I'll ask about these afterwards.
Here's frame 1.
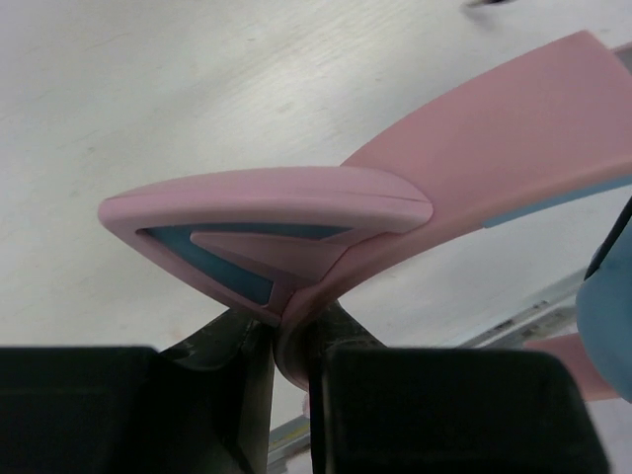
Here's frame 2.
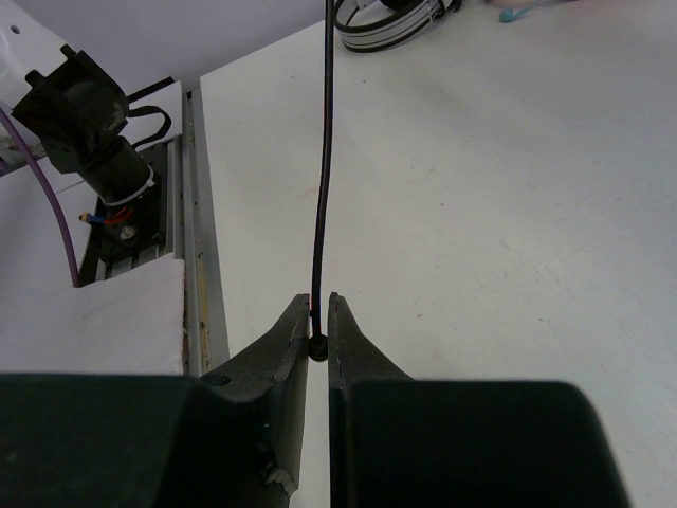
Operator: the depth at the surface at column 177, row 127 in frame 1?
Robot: 0.243 m
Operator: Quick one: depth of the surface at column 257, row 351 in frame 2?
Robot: 0.093 m
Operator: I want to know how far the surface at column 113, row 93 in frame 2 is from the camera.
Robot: 0.398 m
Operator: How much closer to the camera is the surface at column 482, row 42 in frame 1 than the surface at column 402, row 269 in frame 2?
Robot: 0.054 m
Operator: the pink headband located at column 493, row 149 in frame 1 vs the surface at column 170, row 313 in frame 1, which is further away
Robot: The surface at column 170, row 313 in frame 1
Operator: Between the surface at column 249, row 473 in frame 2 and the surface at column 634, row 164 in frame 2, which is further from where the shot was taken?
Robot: The surface at column 634, row 164 in frame 2
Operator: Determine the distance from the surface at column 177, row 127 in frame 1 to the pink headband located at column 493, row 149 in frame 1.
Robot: 0.217 m
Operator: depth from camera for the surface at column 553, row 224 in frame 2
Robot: 0.284 m
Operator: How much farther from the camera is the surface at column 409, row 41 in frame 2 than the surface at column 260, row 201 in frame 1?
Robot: 0.452 m
